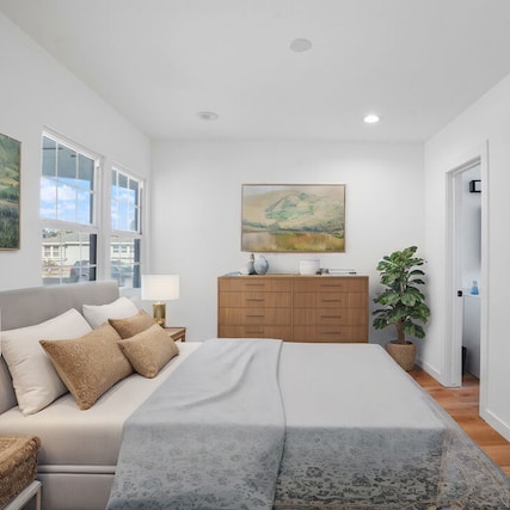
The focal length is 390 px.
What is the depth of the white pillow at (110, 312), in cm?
274.1
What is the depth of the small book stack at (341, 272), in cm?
454.7
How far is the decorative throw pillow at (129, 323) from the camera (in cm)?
256.2
